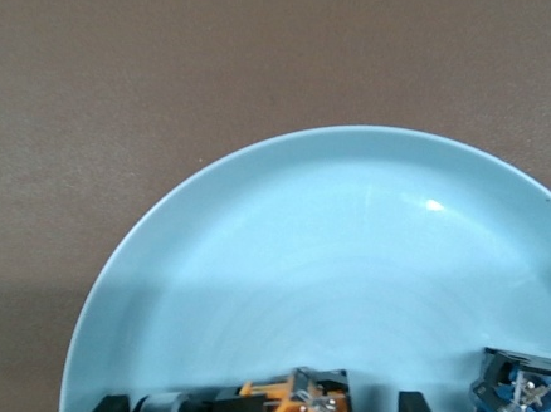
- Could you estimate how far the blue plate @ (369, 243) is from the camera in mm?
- around 162 mm
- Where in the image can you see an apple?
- not in frame
